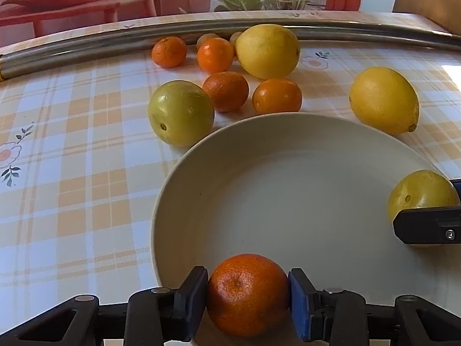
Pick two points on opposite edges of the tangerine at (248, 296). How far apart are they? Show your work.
Physical size ≈ 3.4 cm
Opposite edges: (248, 253), (248, 337)
Size in pixels = 337 - 253 = 84 px
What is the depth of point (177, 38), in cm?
31.6
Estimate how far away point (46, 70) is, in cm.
31.6
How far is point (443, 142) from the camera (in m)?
0.281
